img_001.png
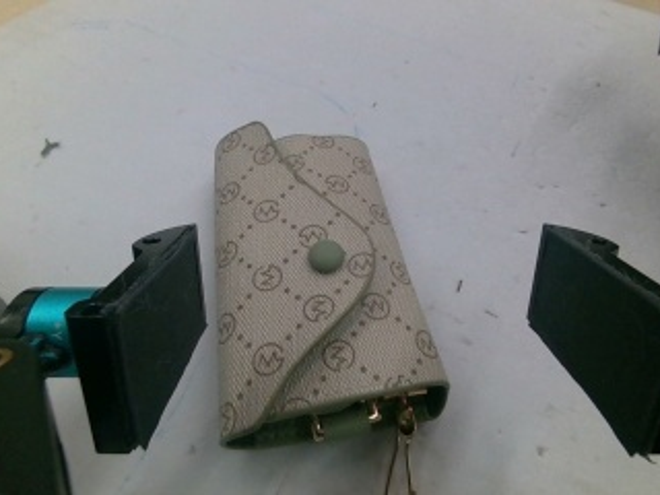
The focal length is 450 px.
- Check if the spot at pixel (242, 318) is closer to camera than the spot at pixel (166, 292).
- No
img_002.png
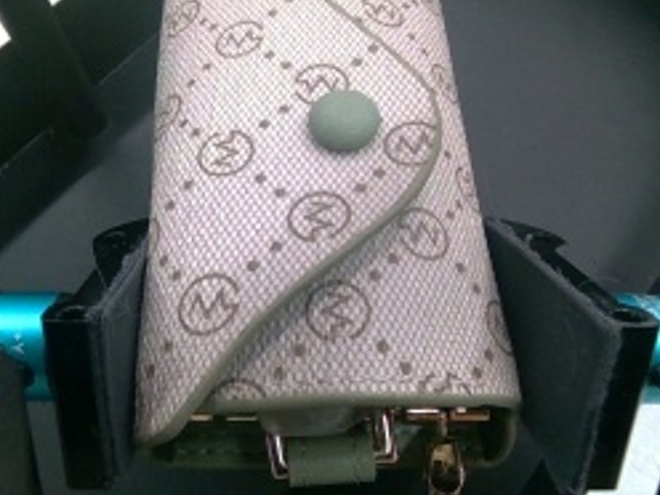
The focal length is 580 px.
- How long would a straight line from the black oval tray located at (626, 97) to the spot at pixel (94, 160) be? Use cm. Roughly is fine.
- Roughly 14 cm
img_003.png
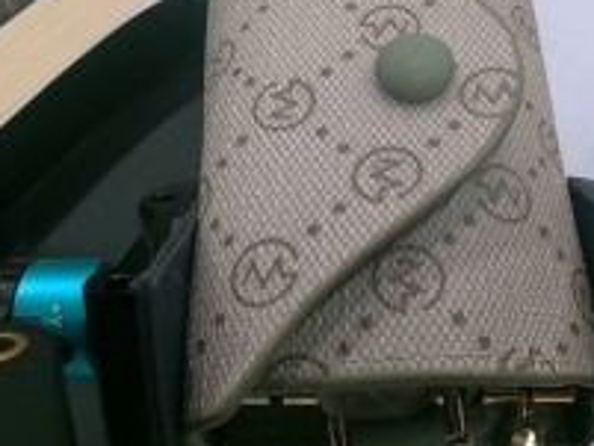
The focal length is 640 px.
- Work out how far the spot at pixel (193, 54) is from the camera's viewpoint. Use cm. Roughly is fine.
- Roughly 25 cm
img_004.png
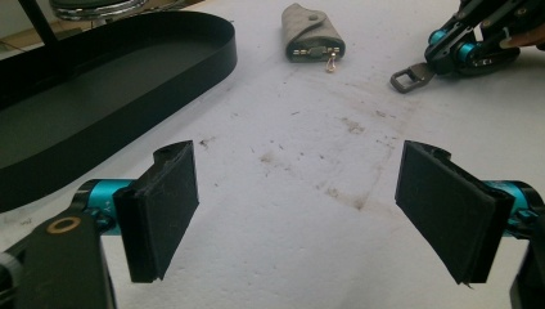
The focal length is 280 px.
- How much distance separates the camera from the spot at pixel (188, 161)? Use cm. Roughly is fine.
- Roughly 10 cm
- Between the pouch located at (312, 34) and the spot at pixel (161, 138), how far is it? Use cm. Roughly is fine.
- Roughly 18 cm
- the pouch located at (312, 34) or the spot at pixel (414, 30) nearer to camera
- The pouch located at (312, 34)
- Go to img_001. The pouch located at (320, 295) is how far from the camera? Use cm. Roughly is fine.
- Roughly 11 cm
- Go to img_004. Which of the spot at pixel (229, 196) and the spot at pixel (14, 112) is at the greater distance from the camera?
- The spot at pixel (14, 112)
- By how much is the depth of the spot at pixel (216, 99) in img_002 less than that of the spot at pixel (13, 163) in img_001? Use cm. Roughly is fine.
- 10 cm
